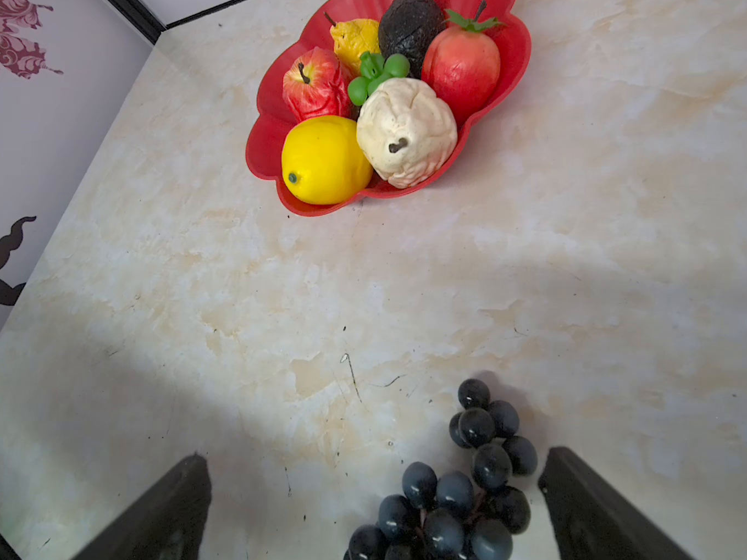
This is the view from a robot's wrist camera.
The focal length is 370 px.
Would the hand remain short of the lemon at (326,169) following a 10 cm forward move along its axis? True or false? True.
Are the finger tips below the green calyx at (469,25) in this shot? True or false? True.
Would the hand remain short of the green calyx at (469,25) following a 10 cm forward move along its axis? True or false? True.
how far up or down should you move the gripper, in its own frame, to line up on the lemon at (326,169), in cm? The up/down move of the end effector in its own frame that lines it up with the lemon at (326,169) is 2.6 cm up.
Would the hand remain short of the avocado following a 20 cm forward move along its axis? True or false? True.
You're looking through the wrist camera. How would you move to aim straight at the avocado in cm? 2.7 cm right and 11.9 cm up, then it's aligned.
